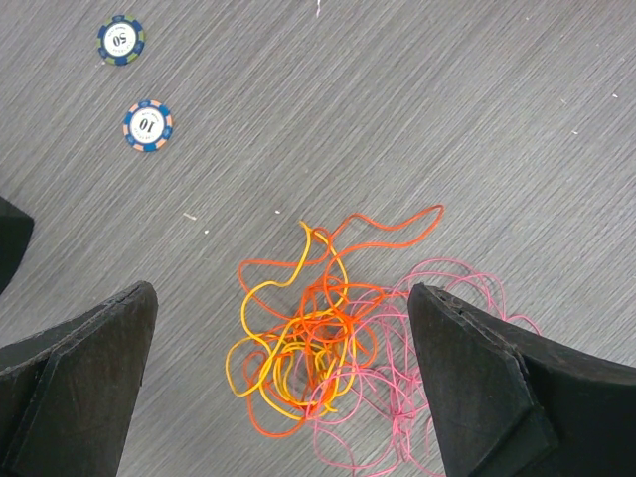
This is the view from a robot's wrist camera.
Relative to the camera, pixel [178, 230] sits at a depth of 32 cm.
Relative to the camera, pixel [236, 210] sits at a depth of 32 cm.
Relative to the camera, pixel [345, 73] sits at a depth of 31 cm.
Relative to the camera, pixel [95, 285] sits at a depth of 33 cm.
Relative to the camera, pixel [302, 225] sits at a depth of 31 cm.
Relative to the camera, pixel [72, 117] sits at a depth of 33 cm.
